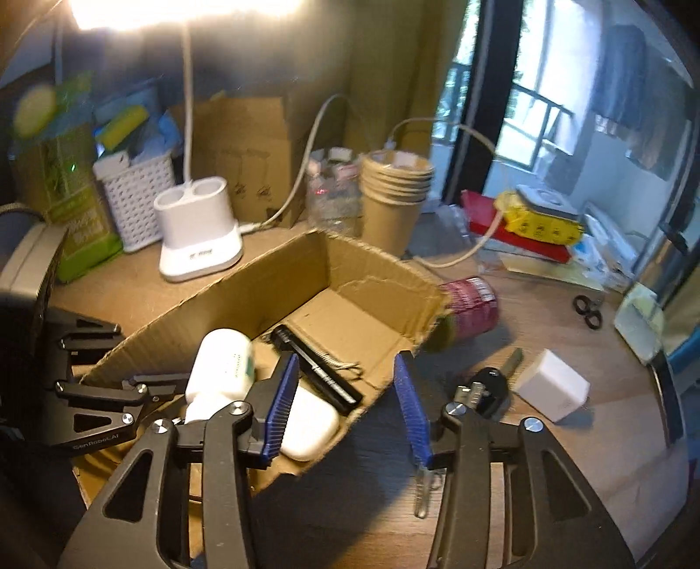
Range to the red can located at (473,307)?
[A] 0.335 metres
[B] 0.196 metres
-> B
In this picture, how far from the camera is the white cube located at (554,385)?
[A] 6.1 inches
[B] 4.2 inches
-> A
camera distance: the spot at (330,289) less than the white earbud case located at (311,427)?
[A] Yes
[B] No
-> B
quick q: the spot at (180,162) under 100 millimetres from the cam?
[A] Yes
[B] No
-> B
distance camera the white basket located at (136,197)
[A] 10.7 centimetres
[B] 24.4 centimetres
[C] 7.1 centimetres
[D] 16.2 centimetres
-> B
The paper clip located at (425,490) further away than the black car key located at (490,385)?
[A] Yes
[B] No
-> B
